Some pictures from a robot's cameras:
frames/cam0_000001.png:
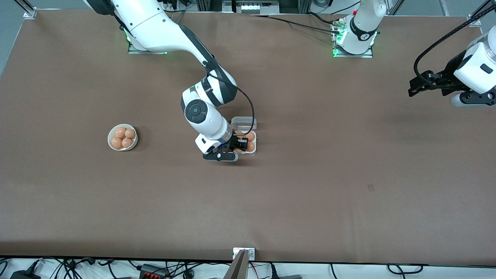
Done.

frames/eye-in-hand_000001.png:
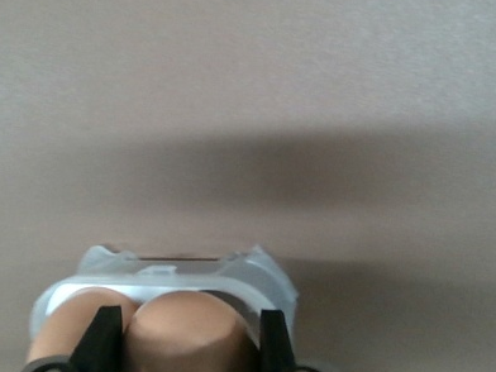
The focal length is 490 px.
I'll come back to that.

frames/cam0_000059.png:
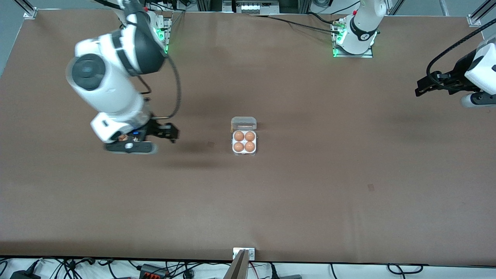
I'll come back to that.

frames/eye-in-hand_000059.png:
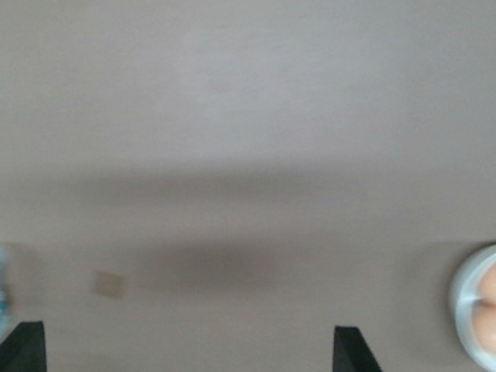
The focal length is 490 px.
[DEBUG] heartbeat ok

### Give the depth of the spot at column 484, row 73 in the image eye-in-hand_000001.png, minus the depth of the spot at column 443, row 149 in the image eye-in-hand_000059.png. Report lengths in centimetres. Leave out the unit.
-28.0

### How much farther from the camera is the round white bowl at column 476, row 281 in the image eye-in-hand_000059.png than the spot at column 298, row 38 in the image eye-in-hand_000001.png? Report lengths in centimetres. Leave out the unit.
24.2

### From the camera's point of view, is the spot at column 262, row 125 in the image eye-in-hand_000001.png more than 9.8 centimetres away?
Yes.

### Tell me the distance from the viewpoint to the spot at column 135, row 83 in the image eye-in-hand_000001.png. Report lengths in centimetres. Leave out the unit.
20.3

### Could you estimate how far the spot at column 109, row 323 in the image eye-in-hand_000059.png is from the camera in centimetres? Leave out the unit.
46.9

